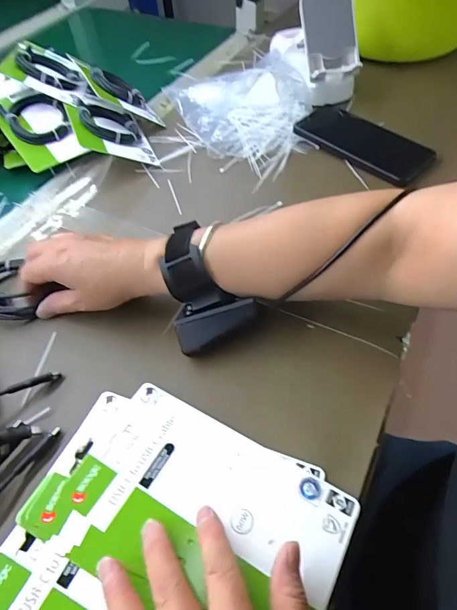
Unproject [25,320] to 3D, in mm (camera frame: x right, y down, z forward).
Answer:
(-185, 14, 356)

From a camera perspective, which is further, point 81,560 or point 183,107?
point 183,107

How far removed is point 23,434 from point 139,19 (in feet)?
3.085

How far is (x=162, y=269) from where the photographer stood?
1.013 ft

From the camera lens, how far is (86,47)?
915mm

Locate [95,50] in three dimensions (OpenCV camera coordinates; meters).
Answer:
(-0.317, -0.607, 0.932)

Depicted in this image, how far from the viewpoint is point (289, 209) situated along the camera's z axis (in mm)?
301

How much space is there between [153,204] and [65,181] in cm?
12.0

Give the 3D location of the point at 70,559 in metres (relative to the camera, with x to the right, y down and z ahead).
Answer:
(-0.099, 0.159, 0.245)

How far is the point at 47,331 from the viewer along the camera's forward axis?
1.157ft

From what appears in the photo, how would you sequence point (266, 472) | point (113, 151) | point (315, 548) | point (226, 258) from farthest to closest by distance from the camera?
1. point (113, 151)
2. point (226, 258)
3. point (266, 472)
4. point (315, 548)

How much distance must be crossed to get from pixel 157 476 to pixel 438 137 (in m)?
0.854

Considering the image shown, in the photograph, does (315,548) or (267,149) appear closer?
(315,548)

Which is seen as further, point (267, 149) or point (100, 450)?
point (267, 149)

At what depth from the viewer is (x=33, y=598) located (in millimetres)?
232

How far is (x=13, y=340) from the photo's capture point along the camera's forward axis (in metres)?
0.348

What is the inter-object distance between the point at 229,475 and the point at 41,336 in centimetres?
20.7

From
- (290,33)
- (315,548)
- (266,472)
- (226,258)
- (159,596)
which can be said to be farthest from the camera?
(290,33)

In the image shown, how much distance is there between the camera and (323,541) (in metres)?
0.244

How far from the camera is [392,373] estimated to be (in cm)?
31.7

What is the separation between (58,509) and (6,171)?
43.8cm

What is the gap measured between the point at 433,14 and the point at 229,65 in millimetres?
315

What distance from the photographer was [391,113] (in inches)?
29.03
